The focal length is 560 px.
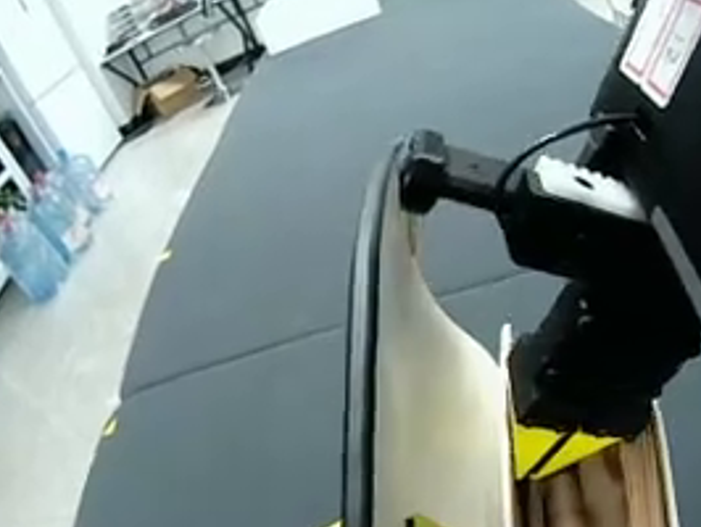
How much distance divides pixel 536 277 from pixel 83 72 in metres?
4.95

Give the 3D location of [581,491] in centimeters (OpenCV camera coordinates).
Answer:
(9.9, 9.7, 21.1)

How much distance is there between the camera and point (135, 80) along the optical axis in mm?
4835

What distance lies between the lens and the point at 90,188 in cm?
347.3

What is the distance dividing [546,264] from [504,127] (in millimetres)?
542

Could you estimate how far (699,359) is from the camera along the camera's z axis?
0.988 ft

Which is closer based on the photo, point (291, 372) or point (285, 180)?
point (291, 372)

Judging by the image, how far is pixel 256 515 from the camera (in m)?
0.34

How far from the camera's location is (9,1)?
3.46 meters

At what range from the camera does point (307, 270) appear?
545mm

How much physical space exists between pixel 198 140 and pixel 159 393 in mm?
3664

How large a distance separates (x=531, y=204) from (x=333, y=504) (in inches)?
11.08

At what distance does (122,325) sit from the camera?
7.590 feet

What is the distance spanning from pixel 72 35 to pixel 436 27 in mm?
4378

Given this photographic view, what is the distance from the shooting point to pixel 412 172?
0.392 ft

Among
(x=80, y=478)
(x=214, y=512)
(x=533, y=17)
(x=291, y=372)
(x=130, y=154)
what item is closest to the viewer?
(x=214, y=512)

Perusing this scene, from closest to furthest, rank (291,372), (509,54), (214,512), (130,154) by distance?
1. (214,512)
2. (291,372)
3. (509,54)
4. (130,154)

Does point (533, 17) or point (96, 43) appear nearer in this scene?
point (533, 17)

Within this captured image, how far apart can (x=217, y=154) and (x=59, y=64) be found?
4076 mm

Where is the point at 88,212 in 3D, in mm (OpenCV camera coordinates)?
(-1719, -368, 3378)

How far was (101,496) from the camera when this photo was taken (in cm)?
41.1

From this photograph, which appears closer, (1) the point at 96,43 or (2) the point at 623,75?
(2) the point at 623,75

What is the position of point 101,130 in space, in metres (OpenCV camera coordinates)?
(-2.159, -1.190, 4.425)
